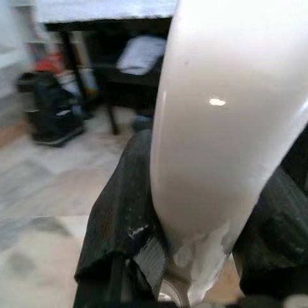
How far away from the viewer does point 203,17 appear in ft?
0.226

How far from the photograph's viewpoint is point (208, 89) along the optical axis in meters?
0.071

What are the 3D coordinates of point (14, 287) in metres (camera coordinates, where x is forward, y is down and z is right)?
(0.881, 0.444, -0.463)

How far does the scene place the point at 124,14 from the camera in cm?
111.0

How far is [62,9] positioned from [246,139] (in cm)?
146.7

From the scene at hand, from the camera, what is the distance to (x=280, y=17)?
6.1 centimetres

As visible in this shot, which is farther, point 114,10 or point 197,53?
point 114,10

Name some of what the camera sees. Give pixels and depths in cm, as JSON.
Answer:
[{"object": "cream dustpan handle", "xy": [235, 109], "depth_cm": 7.0}]

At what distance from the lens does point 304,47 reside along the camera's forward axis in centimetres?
6.1

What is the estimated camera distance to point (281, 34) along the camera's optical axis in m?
0.062

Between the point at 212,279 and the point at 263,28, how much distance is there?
0.074m

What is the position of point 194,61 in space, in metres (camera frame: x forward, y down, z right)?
(0.071, -0.026, 0.011)

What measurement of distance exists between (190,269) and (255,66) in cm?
5.7

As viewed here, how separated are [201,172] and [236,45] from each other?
0.037 metres

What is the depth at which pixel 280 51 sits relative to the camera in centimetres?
6.2

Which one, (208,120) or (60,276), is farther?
(60,276)

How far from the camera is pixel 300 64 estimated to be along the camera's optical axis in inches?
2.47
